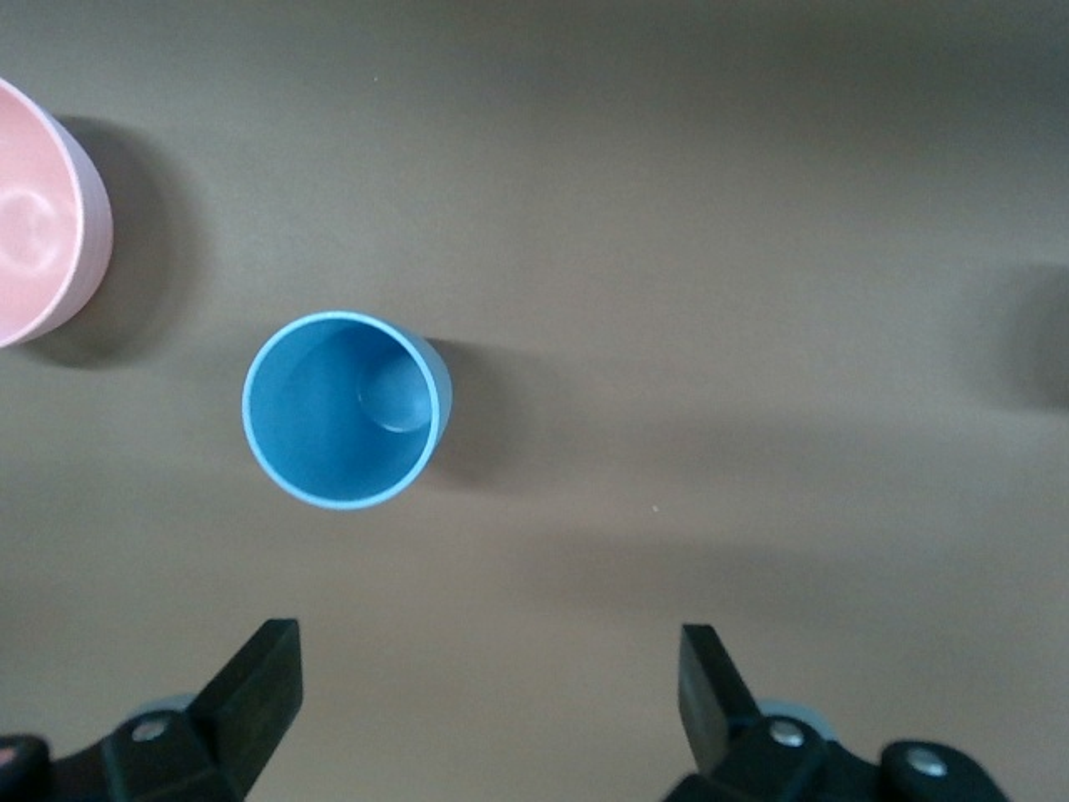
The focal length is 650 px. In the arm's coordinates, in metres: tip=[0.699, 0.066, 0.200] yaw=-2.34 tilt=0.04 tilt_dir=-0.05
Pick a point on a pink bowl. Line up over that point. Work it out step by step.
Pink bowl: pixel (54, 199)
Going straight down, the gripper lands at: (526, 479)
Offset right in the image: about -0.245 m
Offset up in the image: about 0.154 m
Image right, in the arm's axes = (cos(yaw), sin(yaw)) = (cos(-2.34), sin(-2.34)) = (-0.696, -0.718)
Image up, in the arm's axes = (-sin(yaw), cos(yaw)) = (0.718, -0.696)
Move = offset right * image right + offset up * image up = -0.245 * (-0.696, -0.718) + 0.154 * (0.718, -0.696) = (0.281, 0.069) m
New position = tip + move = (0.699, 0.066) + (0.281, 0.069) = (0.980, 0.135) m
Distance to move = sqrt(0.281^2 + 0.069^2) = 0.289 m
Lined up before moving (within 0.02 m)? 0.289 >= 0.02, so no
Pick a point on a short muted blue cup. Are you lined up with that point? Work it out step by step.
Short muted blue cup: pixel (346, 401)
Going straight down, the gripper lands at: (526, 479)
Offset right in the image: about -0.094 m
Offset up in the image: about 0.047 m
Image right, in the arm's axes = (cos(yaw), sin(yaw)) = (cos(-2.34), sin(-2.34)) = (-0.696, -0.718)
Image up, in the arm's axes = (-sin(yaw), cos(yaw)) = (0.718, -0.696)
Move = offset right * image right + offset up * image up = -0.094 * (-0.696, -0.718) + 0.047 * (0.718, -0.696) = (0.099, 0.035) m
New position = tip + move = (0.699, 0.066) + (0.099, 0.035) = (0.798, 0.101) m
Distance to move = sqrt(0.099^2 + 0.035^2) = 0.105 m
Lined up (within 0.02 m)? 0.105 >= 0.02, so no
